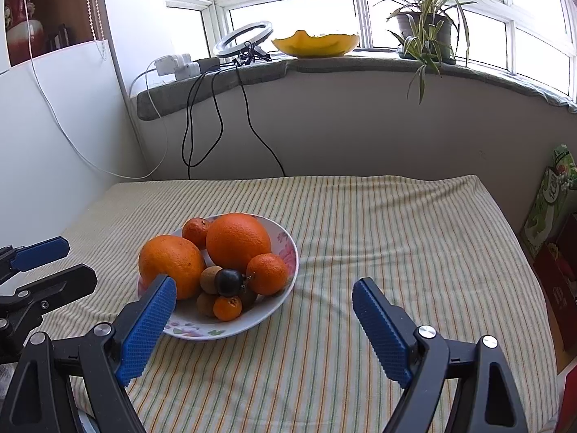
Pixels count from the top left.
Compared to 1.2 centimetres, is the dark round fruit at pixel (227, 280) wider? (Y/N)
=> Y.
